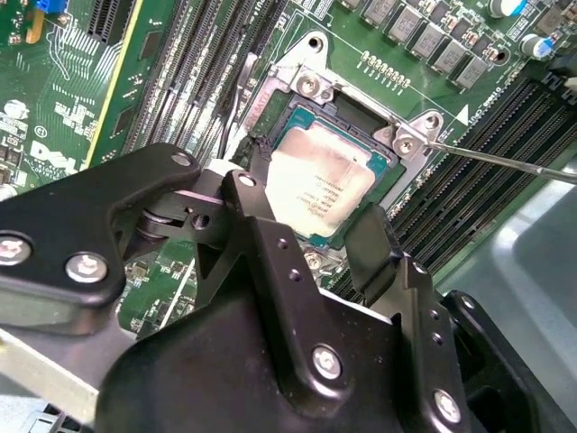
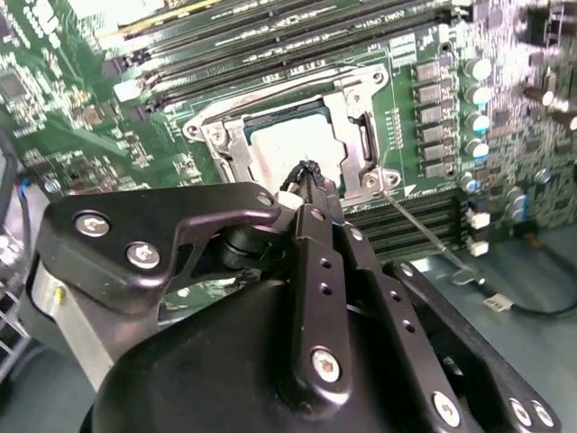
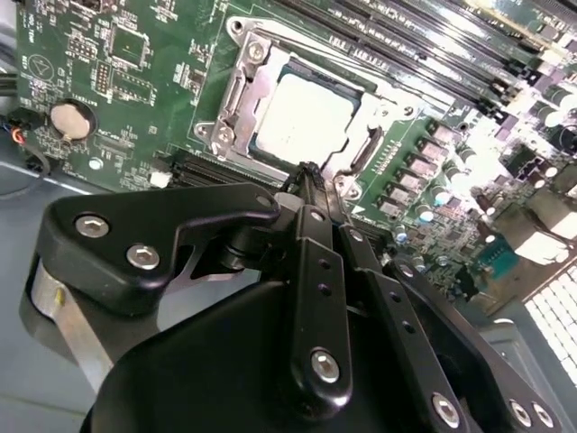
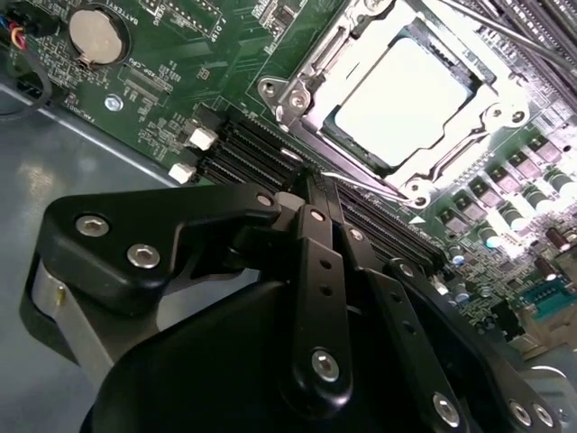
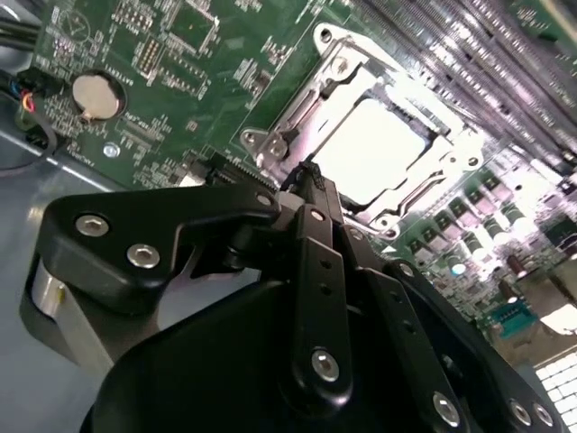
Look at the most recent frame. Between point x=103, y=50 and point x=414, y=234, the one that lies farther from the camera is point x=414, y=234.
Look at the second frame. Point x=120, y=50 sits 15.9 cm from the camera.
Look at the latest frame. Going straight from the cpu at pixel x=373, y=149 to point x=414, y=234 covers 6.5 cm.
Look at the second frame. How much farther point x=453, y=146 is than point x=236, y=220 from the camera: 8.4 cm.
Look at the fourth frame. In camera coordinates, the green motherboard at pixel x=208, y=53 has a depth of 14.6 cm.
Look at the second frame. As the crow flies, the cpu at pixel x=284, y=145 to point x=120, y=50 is 8.6 cm.
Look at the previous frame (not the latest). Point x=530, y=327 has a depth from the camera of 21.4 cm.
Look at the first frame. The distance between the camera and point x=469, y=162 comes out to 15.5 cm.
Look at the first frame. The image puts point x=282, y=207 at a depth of 15.9 cm.
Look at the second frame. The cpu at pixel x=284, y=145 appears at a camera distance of 17.8 cm.
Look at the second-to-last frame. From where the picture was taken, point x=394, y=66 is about 13.8 cm away.
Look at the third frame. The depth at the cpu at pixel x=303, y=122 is 18.2 cm.
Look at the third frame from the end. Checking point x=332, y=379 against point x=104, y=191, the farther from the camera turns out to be point x=104, y=191.
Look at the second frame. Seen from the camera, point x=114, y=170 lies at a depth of 19.4 cm.
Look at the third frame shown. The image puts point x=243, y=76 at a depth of 17.3 cm.
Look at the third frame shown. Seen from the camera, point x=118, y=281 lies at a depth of 6.8 cm.
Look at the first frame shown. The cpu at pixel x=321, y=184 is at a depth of 15.3 cm.
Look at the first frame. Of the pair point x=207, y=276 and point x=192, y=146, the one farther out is point x=192, y=146.
